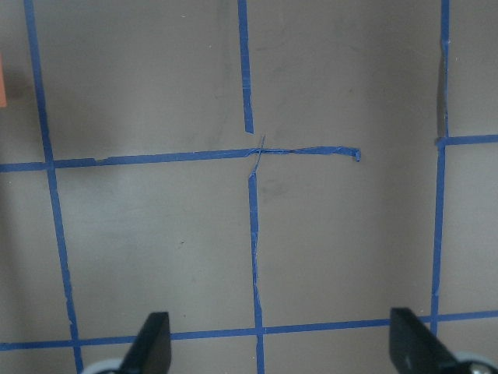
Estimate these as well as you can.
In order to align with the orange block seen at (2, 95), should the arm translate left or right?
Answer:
Should be left.
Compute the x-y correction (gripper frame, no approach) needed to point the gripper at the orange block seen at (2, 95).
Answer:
Move the gripper 0.262m left and 0.131m up.
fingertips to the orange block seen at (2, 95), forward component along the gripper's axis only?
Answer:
0.214m or so.
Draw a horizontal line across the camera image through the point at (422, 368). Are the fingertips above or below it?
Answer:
In the camera image, the fingertips are above the point at (422, 368).
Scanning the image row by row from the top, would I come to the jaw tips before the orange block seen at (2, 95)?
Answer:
No.
